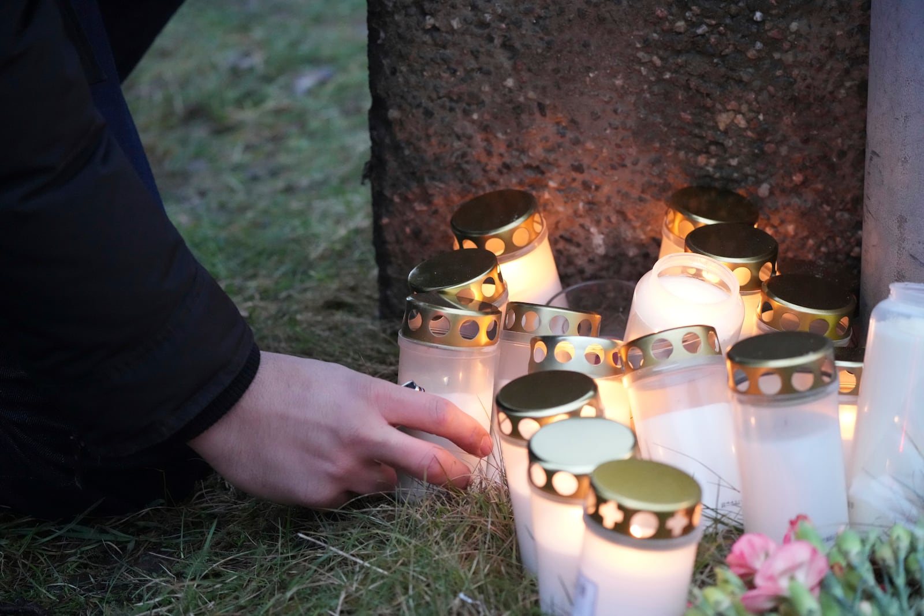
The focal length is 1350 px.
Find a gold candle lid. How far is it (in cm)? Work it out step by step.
Pixel: (644, 500)
Endpoints: (589, 491), (701, 508)
Span in the image = √((701 − 589)² + (508 − 491)²) = 113 px
True span ≈ 6.4 cm
Distance = focal length × true span / span in the image = 1350 × 6.4 / 113 = 76.5 cm
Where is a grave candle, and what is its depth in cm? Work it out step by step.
Pixel: (525, 422)
Endpoints: (523, 566), (552, 370)
Span in the image = √((552 − 523)² + (566 − 370)²) = 198 px
True span ≈ 12.6 cm
Distance = focal length × true span / span in the image = 1350 × 12.6 / 198 = 85.9 cm
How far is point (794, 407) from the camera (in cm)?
82.4
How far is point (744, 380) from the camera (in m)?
0.816
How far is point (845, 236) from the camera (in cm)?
113.2
